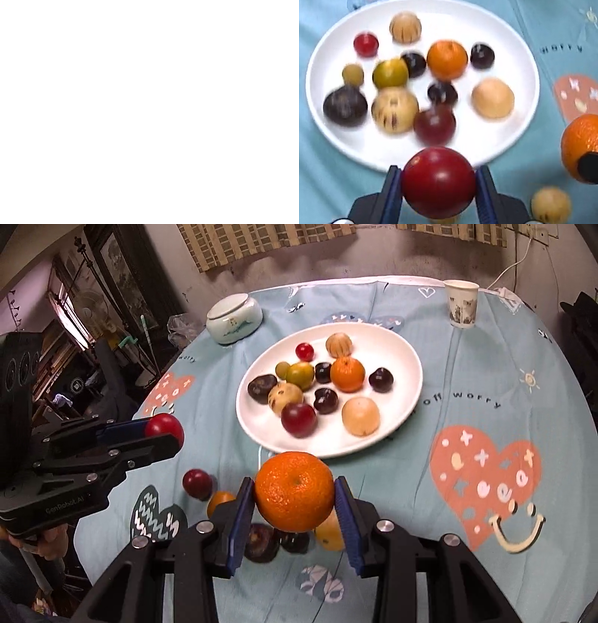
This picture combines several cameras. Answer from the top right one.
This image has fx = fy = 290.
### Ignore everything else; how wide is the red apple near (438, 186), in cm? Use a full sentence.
Measured across, the red apple near (438, 186) comes to 3.0 cm.

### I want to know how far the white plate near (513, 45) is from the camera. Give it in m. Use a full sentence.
From where the picture was taken, the white plate near (513, 45) is about 0.342 m away.

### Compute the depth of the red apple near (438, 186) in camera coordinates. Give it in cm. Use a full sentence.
Measured from the camera, the red apple near (438, 186) is 10.9 cm away.

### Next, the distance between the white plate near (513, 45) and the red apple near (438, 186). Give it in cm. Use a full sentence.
Measured point to point, the white plate near (513, 45) and the red apple near (438, 186) are 27.0 cm apart.

